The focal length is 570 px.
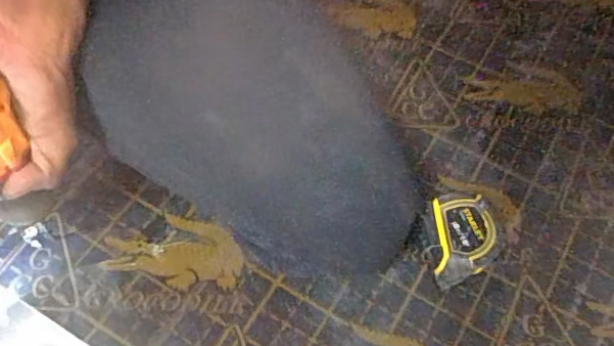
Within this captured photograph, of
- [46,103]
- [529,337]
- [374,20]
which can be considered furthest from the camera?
[374,20]

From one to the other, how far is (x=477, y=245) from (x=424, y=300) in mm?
64

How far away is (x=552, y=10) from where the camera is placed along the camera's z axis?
650mm

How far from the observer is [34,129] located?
377mm

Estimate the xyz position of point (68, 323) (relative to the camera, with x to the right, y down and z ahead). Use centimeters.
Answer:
(-19.1, 12.2, 46.9)

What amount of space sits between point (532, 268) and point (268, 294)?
8.95 inches

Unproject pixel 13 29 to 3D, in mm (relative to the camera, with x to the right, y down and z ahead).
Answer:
(-175, -86, 354)

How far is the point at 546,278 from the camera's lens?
18.89 inches

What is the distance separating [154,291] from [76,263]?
7.3 centimetres

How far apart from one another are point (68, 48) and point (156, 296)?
214 mm

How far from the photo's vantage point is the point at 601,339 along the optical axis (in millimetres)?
454

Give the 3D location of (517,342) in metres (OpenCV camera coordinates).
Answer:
(0.172, 0.138, 0.458)

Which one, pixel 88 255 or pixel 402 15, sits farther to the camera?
pixel 402 15

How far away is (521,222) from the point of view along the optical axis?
506 mm

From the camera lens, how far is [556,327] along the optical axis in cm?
46.0

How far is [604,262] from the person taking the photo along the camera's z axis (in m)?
0.489

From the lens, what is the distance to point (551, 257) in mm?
490

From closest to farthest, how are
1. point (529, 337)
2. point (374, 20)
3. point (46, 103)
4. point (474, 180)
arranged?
point (46, 103) → point (529, 337) → point (474, 180) → point (374, 20)

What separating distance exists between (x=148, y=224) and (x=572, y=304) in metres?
0.371

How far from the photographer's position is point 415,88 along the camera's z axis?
58.6 centimetres

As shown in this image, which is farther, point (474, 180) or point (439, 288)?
point (474, 180)

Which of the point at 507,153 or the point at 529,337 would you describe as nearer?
the point at 529,337

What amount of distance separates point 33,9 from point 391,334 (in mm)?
344
